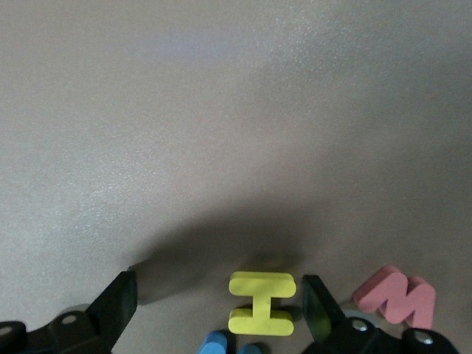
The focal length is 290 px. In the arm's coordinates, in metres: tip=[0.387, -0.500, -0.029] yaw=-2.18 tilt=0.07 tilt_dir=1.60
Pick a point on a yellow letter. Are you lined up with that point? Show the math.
Yellow letter: pixel (262, 312)
Where the gripper would land: (220, 288)
Offset right in the picture ≈ 0.023 m
Offset up in the picture ≈ 0.002 m
Picture right, in the arm's axes = (cos(yaw), sin(yaw)) = (cos(-2.18), sin(-2.18)) = (-0.572, -0.820)
Picture up, in the arm's axes = (-sin(yaw), cos(yaw)) = (0.820, -0.572)
Move = offset right * picture right + offset up * picture up = 0.023 * (-0.572, -0.820) + 0.002 * (0.820, -0.572) = (-0.012, -0.020) m
New position = tip + move = (0.387, -0.500) + (-0.012, -0.020) = (0.375, -0.520) m
Length of the move = sqrt((-0.012)^2 + (-0.020)^2) = 0.023 m
Lined up (within 0.02 m)? 0.023 >= 0.02, so no
